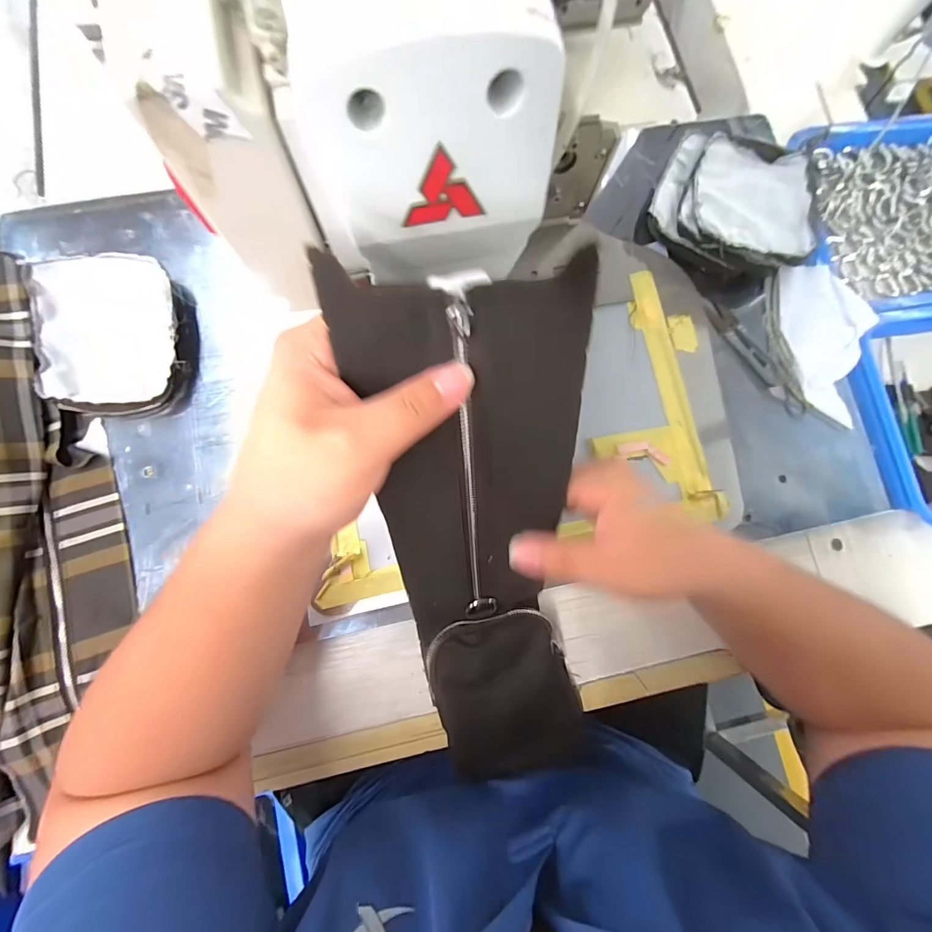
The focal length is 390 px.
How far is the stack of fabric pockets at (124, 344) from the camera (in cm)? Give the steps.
Edges: (33, 335), (200, 335)
Physical span ≈ 14.9 cm
Span in pixels = 200 - 33 = 167 px
Depth = focal length · physical span / span in pixels = 390 · 14.9 / 167 = 34.8 cm
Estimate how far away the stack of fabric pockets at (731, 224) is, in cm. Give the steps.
Edges: (646, 214), (812, 214)
Physical span ≈ 16.9 cm
Span in pixels = 812 - 646 = 166 px
Depth = focal length · physical span / span in pixels = 390 · 16.9 / 166 = 39.7 cm
